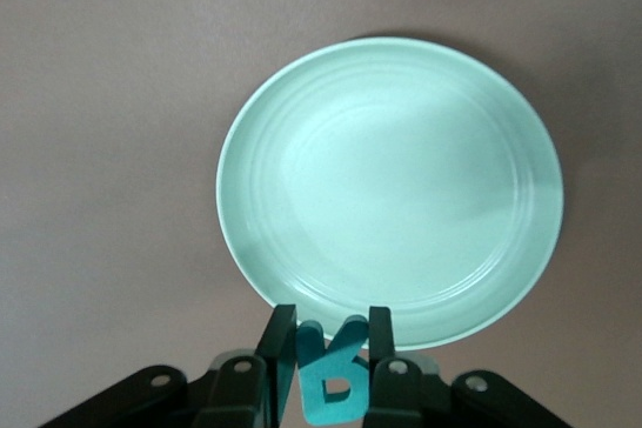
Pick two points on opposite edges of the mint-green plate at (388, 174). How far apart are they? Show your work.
True size ≈ 19.6 cm
Edge pixels: (220, 163), (560, 218)
Apparent size = sqrt((560 - 220)^2 + (218 - 163)^2) = 344 px
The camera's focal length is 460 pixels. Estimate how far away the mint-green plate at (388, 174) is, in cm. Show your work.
Distance = focal length * true size / apparent size = 460 * 19.6 / 344 = 26.2 cm
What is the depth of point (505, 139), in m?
0.256
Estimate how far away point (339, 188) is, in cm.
28.6
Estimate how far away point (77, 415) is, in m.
0.096
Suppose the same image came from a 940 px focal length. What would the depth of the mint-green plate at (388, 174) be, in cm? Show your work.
Distance = focal length * true size / apparent size = 940 * 19.6 / 344 = 53.6 cm
